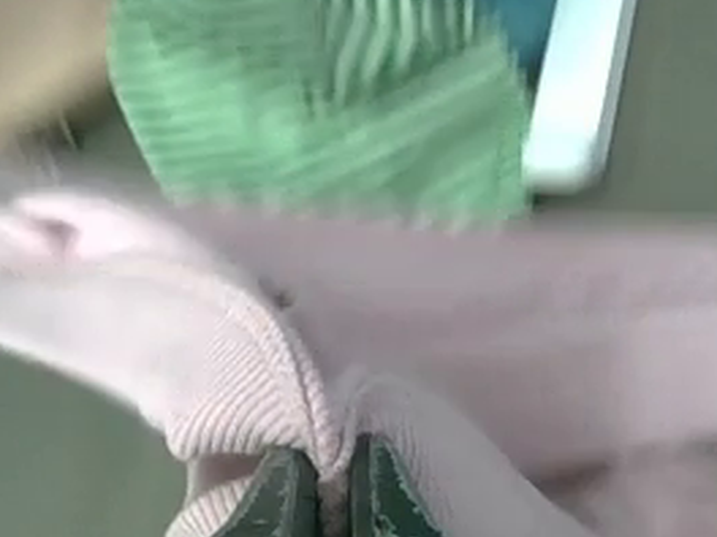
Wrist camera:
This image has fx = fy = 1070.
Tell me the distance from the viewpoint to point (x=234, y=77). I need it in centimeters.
47.4
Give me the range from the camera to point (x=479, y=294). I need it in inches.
12.9
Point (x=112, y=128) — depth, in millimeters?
562
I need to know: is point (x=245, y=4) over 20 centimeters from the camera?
yes
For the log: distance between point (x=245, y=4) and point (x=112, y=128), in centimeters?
19.3
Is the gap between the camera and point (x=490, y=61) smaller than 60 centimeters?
yes
